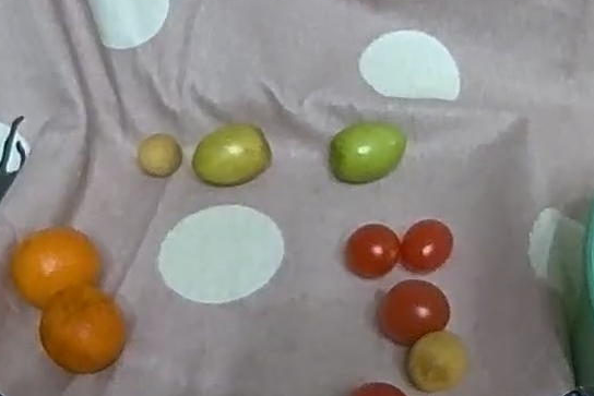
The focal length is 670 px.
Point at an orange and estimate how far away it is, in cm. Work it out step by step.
Pixel: (83, 330)
Endpoints: (63, 291), (102, 369)
Apparent span = √((102 - 63)² + (369 - 291)²) = 87 px
Real span ≈ 4.1 cm
Distance from the camera = focal length × real span / apparent span = 670 × 4.1 / 87 = 31.6 cm
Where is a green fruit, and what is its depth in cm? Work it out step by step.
Pixel: (369, 147)
Endpoints: (330, 153), (403, 153)
Apparent span = 403 - 330 = 73 px
Real span ≈ 4.2 cm
Distance from the camera = focal length × real span / apparent span = 670 × 4.2 / 73 = 38.5 cm
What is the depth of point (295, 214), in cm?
38.2
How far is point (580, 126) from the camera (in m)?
0.42
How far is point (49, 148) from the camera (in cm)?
37.9
